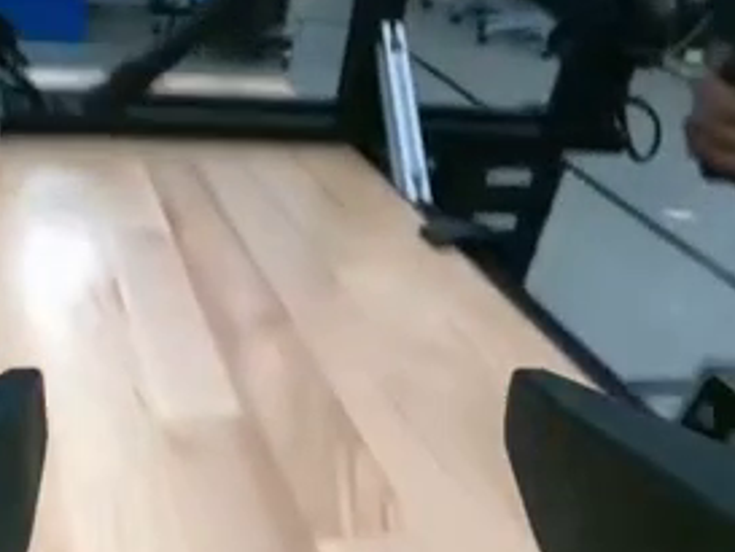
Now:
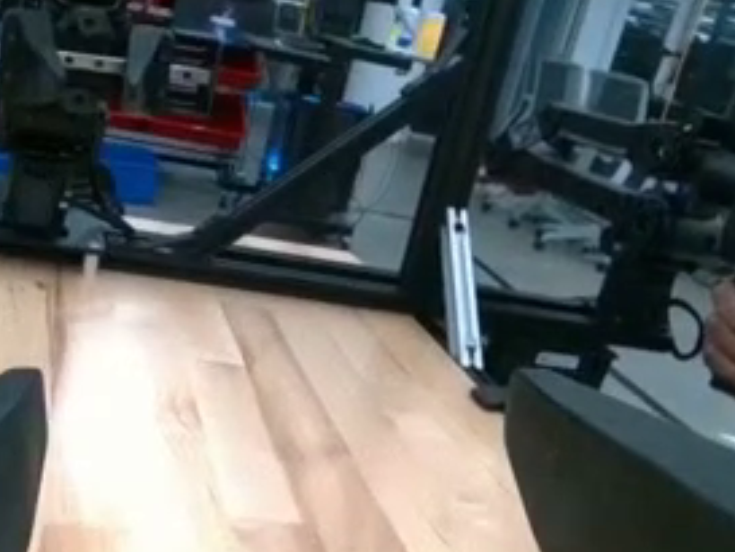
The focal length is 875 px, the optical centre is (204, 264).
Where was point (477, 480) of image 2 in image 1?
[434, 334]
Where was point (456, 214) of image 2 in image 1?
[391, 28]
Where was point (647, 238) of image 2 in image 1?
[599, 32]
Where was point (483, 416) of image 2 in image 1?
[433, 255]
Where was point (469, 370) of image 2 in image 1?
[417, 204]
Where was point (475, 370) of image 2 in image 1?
[423, 204]
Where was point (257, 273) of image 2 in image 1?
[178, 122]
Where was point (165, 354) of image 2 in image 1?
[82, 229]
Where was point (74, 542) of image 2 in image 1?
out of view
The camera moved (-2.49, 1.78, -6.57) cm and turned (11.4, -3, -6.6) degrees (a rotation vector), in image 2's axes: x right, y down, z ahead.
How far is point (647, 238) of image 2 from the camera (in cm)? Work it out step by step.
In image 1: (599, 32)
Lens distortion: small
Without the rotation = (599, 32) rotated by (-11.4, 3, 6.6) degrees = (658, 256)
Parallax in y = 256 - 238 = 18 px
Pixels from centre = 256 - 264 = -8 px
Depth = (focal length * move down - pixels from centre * move ahead) / parallax = (875 * 1.78 - (-8) * (-6.57)) / 18 = (1557.5 - 52.56) / 18 = 1504.94 / 18 = 83.6 cm
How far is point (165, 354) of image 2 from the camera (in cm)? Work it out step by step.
In image 1: (82, 229)
Lens distortion: small
Without the rotation = (82, 229) rotated by (-11.4, 3, 6.6) degrees = (122, 392)
Parallax in x = 122 - 165 = -43 px
Pixels from centre = 122 - 204 = -82 px
Depth = (focal length * move right - pixels from centre * move ahead) / parallax = (875 * (-2.49) - (-82) * (-6.57)) / (-43) = (-2178.75 - 538.74) / (-43) = -2717.49 / (-43) = 63.2 cm
